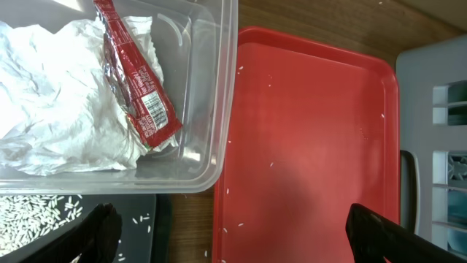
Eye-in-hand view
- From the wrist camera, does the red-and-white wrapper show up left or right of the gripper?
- left
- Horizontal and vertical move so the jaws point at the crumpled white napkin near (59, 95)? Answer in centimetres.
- left 12.4 centimeters, up 2.2 centimeters
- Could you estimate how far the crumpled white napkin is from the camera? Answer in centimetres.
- 16.8 centimeters
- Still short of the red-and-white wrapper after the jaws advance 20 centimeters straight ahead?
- nope
